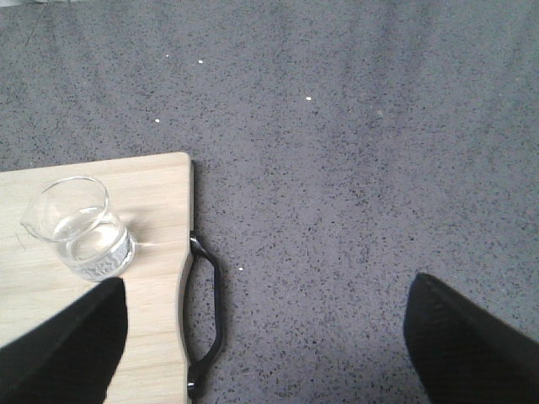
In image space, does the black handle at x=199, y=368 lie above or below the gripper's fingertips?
In the picture, the black handle at x=199, y=368 is below the gripper's fingertips.
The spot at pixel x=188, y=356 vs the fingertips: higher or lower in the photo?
In the photo, the spot at pixel x=188, y=356 appears lower than the fingertips.
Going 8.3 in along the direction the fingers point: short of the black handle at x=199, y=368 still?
no
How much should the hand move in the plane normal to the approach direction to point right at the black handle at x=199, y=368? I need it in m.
The sideways and vertical offset from the gripper's axis to the black handle at x=199, y=368 is 0.043 m to the left and 0.116 m down.
